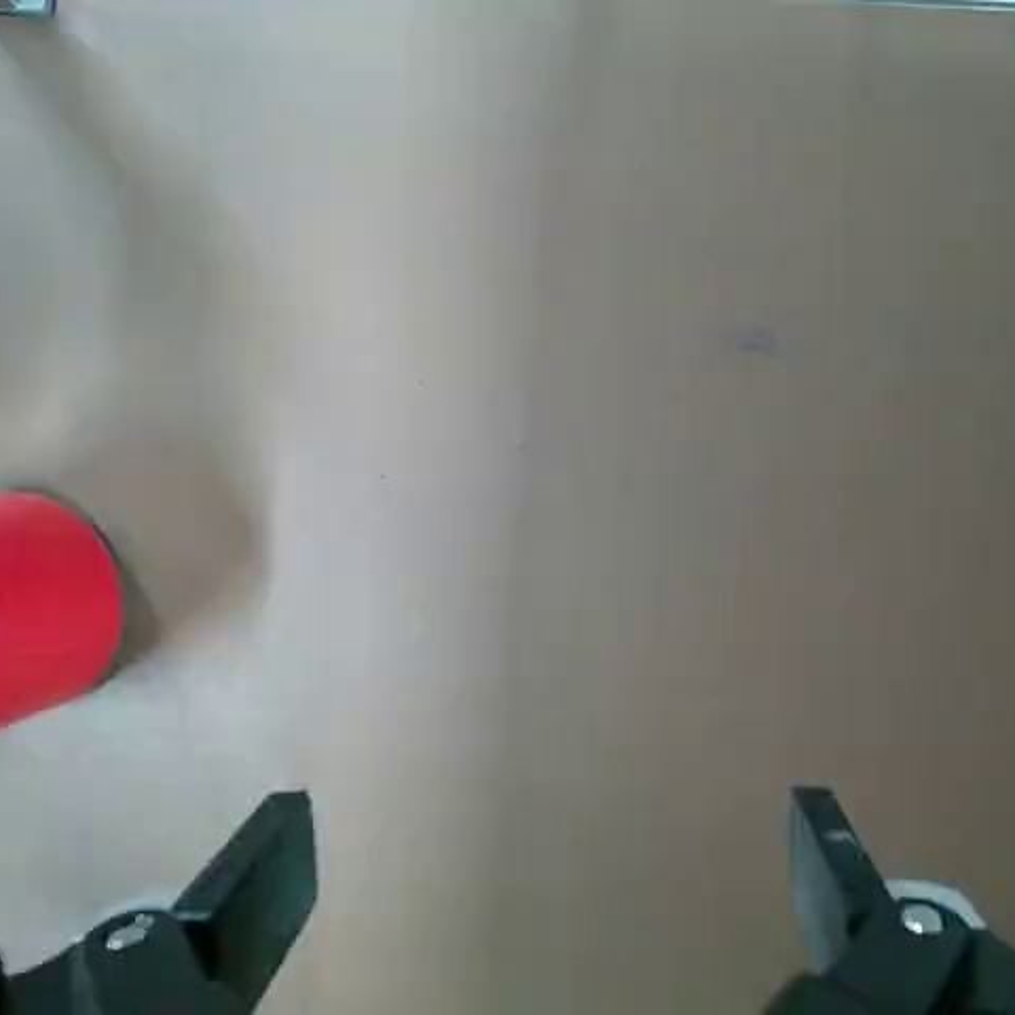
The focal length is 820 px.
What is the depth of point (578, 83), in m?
0.632
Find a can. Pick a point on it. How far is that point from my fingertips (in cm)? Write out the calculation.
Where the fingertips would meet: at (558, 798), depth ≈ 15.6 cm
Can: at (9, 614), depth ≈ 55.8 cm
Forward = object depth - fingertip depth = 55.8 - 15.6 = 40.2 cm
Right of the fingertips ≈ -40.0 cm
Down from the fingertips ≈ 1.6 cm
Straight-line distance = √(forward² + right² + down²) = √(40.2² + (-40.0)² + 1.6²) = 56.7 cm
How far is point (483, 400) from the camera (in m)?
0.653
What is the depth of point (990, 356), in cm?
62.7
